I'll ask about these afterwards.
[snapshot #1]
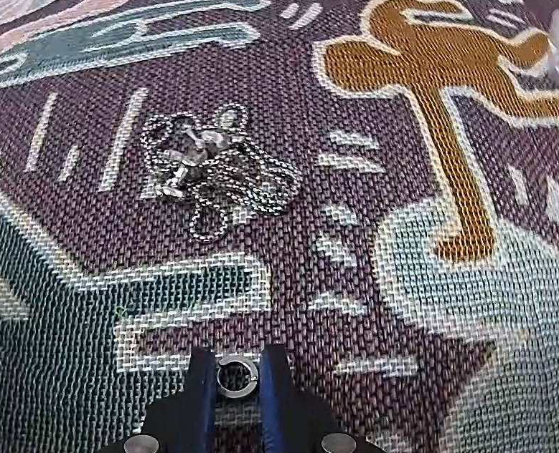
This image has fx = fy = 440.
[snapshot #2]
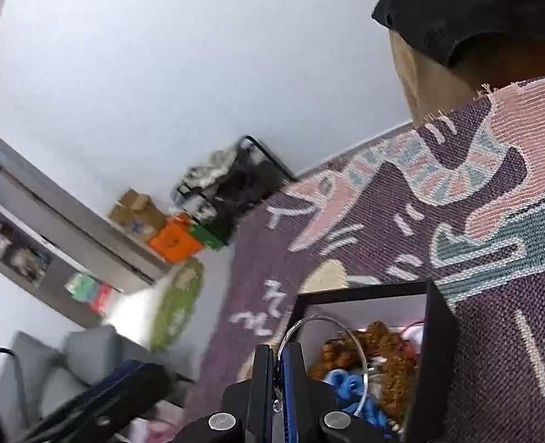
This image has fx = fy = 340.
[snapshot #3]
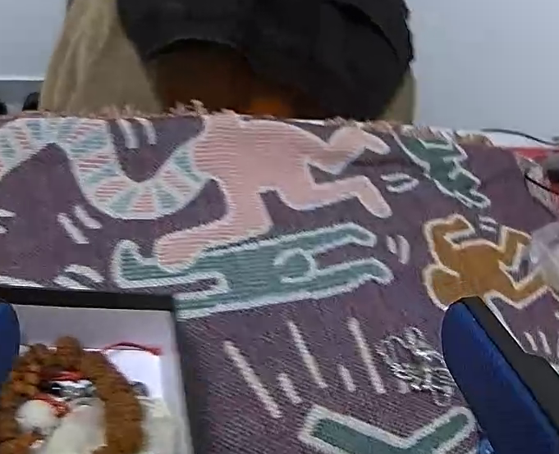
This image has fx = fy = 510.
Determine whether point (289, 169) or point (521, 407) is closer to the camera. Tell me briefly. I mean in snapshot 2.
Of the two, point (289, 169) and point (521, 407), the one nearest the camera is point (521, 407).
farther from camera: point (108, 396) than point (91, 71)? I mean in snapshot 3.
No.
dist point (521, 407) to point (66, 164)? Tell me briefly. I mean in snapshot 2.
From point (521, 407) to point (66, 164) it is 281.6 cm.
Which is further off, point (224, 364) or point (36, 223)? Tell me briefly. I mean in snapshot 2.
Of point (224, 364) and point (36, 223), the one farther from the camera is point (36, 223).
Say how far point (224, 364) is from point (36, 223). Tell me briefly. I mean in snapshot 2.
Going straight from point (224, 364) to point (36, 223) covers 294.4 cm.
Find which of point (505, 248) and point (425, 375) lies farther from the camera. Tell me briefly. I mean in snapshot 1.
Of the two, point (505, 248) and point (425, 375), the farther is point (505, 248).
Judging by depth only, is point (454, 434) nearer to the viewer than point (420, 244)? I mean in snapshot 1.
Yes.
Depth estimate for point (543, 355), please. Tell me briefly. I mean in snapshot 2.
The range from the camera to point (543, 355) is 14.1 cm.
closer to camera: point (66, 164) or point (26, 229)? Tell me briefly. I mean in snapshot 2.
Of point (66, 164) and point (26, 229), the lower depth value goes to point (66, 164).
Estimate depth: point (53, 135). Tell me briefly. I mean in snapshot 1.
Along the camera's viewing axis, point (53, 135) is 18.5 cm out.
